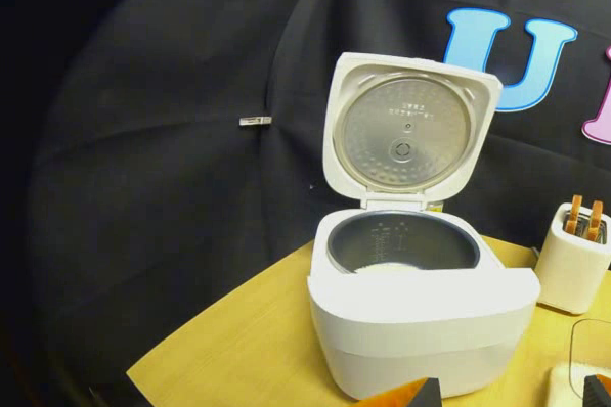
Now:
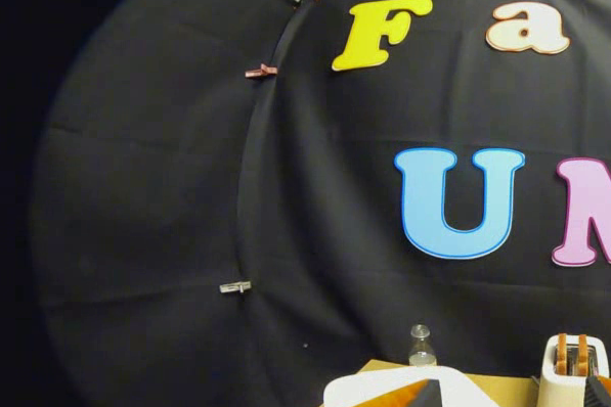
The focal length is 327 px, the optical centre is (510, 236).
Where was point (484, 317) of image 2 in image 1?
[499, 177]
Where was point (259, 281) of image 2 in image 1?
[280, 117]
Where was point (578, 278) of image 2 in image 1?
[602, 157]
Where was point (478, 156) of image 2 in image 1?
[532, 24]
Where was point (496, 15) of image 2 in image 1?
out of view
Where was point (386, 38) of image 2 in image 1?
out of view
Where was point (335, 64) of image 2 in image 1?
out of view
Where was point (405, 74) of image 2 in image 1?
out of view
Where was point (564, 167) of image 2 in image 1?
out of view
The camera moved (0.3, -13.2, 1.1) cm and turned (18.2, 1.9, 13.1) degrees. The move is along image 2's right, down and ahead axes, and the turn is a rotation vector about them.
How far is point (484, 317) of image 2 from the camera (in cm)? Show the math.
Match in image 1: (499, 177)
Lens distortion: too large to triangulate
Estimated depth: about 81.6 cm
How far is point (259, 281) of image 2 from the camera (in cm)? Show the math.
Match in image 1: (280, 117)
Lens distortion: too large to triangulate
Estimated depth: about 76.6 cm
